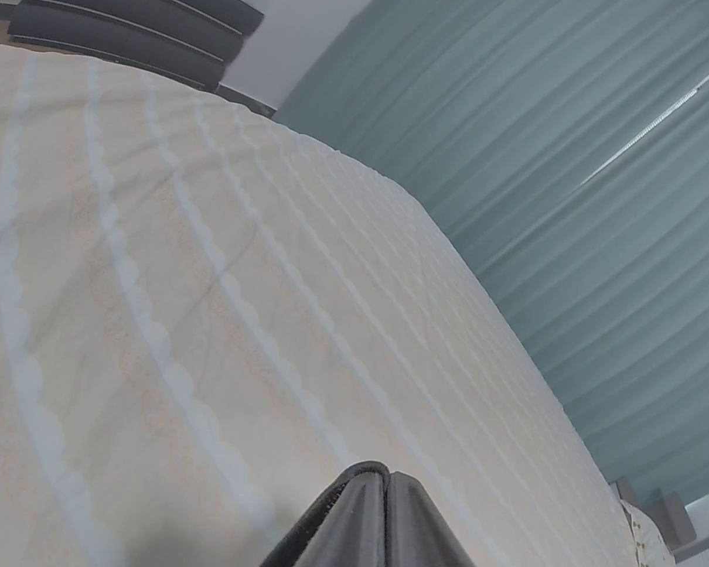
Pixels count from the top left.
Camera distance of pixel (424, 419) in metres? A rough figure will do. Its depth is about 0.29 m.
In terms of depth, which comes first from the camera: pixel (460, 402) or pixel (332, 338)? Pixel (332, 338) is closer to the camera.
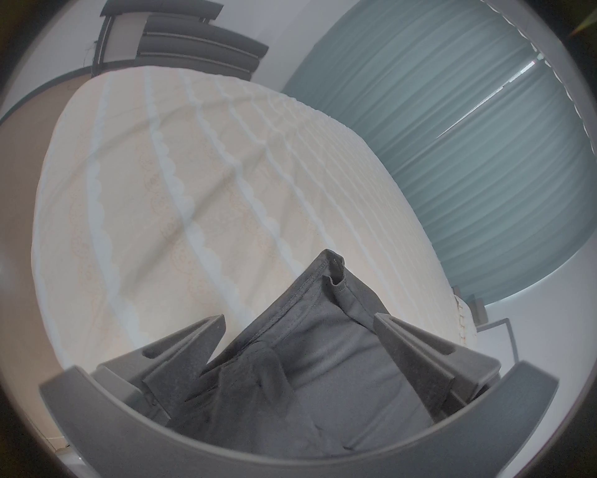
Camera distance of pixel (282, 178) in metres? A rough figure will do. Its depth is about 0.23 m.
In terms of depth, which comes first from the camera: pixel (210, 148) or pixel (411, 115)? Pixel (210, 148) is closer to the camera.
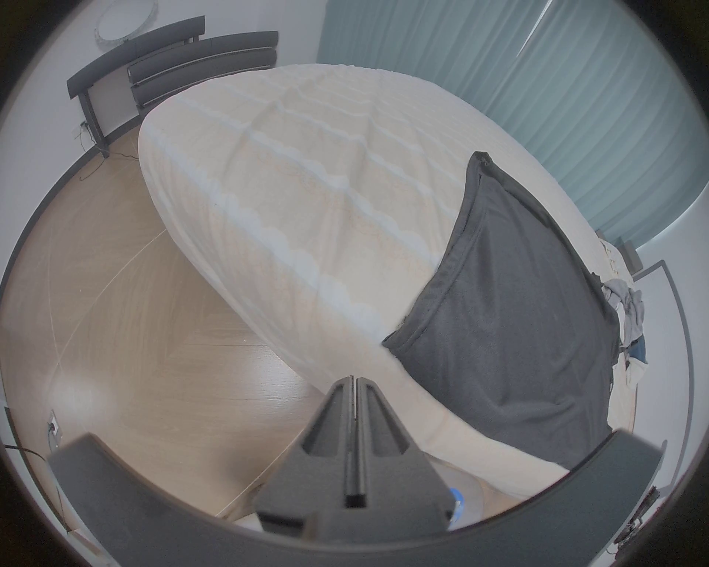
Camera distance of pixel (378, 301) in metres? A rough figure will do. Its depth is about 0.13 m.
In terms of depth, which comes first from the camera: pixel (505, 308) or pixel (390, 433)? Pixel (390, 433) is closer to the camera.
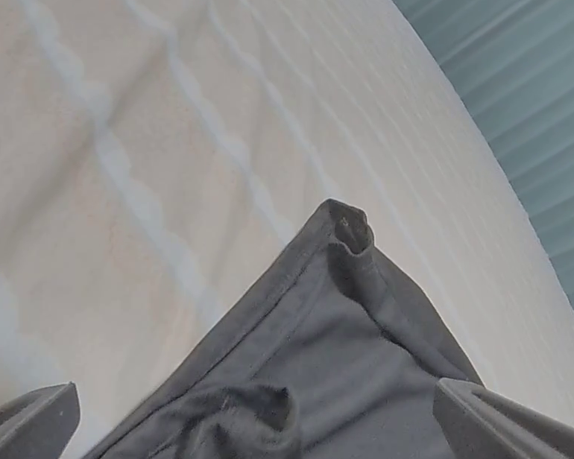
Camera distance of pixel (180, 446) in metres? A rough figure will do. Its depth is about 0.13 m.
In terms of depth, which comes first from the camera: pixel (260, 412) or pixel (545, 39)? Pixel (260, 412) is closer to the camera.
